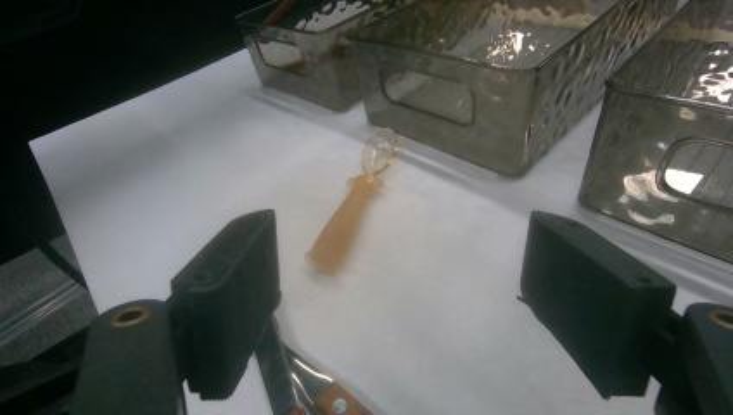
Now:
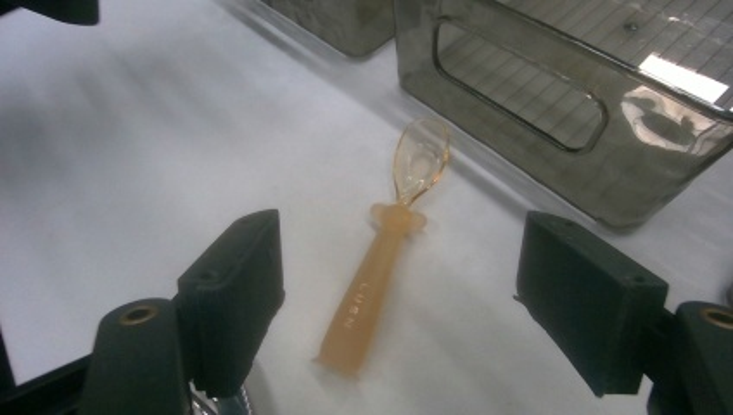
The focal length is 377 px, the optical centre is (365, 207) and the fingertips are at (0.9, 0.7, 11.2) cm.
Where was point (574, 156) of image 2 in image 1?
[469, 129]
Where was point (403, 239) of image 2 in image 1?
[367, 198]
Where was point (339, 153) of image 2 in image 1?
[325, 159]
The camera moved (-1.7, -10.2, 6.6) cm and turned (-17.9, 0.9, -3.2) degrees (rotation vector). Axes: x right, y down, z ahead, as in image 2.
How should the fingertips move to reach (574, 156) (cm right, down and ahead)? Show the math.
In image 1: (469, 129)
Lens distortion: small
Corrected for the turn = (469, 129) rotated by (17.9, -0.9, 3.2) degrees = (483, 1)
Disparity in y = 1 − 156 = -155 px
Pixels from centre = 1 − 207 = -206 px
Depth = (focal length × move down − pixels from centre × move ahead) / disparity = (377 × (-10.2) − (-206) × 6.6) / (-155) = (-3845.4 − (-1359.6)) / (-155) = -2485.8 / (-155) = 16.0 cm
Right of the camera = (x − centre x) × depth / focal length = (574 − 365) × 16.0 / 377 = 8.9 cm
Down from the camera = (y − centre y) × depth / focal length = (156 − 207) × 16.0 / 377 = -2.2 cm
From the fingertips = (right, down, depth) − fingertips = (8.9, -2.2, 16.0) − (0.9, 0.7, 11.2) = (8.0, -2.9, 4.8) cm
Would the fingertips close on that exact spot? no
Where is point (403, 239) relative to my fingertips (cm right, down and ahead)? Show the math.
In image 1: (367, 198)
Lens distortion: small
Corrected for the turn = (367, 198) rotated by (17.9, -0.9, 3.2) degrees = (365, 75)
Disparity in y = 75 − 239 = -164 px
Pixels from centre = 75 − 207 = -132 px
Depth = (focal length × move down − pixels from centre × move ahead) / disparity = (377 × (-10.2) − (-132) × 6.6) / (-164) = (-3845.4 − (-871.2)) / (-164) = -2974.2 / (-164) = 18.1 cm
Right of the camera = (x − centre x) × depth / focal length = (403 − 365) × 18.1 / 377 = 1.8 cm
Down from the camera = (y − centre y) × depth / focal length = (239 − 207) × 18.1 / 377 = 1.5 cm
From the fingertips = (right, down, depth) − fingertips = (1.8, 1.5, 18.1) − (0.9, 0.7, 11.2) = (0.9, 0.8, 6.9) cm
Would the fingertips close on that exact spot? no
